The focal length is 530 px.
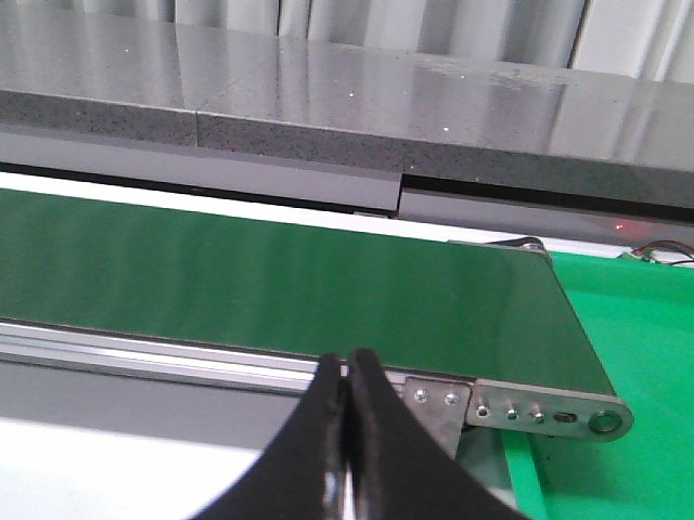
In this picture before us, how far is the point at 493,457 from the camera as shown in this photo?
12.60 inches

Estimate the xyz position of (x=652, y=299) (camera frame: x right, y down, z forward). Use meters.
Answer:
(0.281, 0.047, 0.490)

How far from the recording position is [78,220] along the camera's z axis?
1.264ft

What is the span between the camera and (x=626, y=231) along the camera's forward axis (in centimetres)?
59.4

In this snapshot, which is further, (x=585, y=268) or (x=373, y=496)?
(x=585, y=268)

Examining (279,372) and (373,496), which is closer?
(373,496)

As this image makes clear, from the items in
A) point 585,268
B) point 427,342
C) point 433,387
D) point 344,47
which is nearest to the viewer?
point 433,387

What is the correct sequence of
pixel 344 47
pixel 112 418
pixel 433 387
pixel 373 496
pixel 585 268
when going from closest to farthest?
pixel 373 496 → pixel 433 387 → pixel 112 418 → pixel 585 268 → pixel 344 47

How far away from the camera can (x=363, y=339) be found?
0.974 ft

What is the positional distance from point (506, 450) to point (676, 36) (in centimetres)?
106.0

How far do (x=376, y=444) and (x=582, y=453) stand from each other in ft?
0.994

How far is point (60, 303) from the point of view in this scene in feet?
0.980

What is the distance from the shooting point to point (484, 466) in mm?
315

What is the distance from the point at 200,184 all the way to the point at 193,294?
0.314 m

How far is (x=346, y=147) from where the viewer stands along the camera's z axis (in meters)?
0.560

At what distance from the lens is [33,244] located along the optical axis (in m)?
0.352

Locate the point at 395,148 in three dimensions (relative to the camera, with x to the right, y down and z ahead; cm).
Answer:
(5.4, -10.3, 55.6)

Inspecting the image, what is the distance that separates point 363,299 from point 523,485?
13.2 cm

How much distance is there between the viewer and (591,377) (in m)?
0.285

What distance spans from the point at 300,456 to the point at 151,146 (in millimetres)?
571

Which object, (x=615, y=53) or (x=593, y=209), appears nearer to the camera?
(x=593, y=209)

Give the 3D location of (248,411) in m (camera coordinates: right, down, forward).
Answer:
(-0.059, 0.103, 0.337)

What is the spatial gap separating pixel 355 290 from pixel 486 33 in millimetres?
886
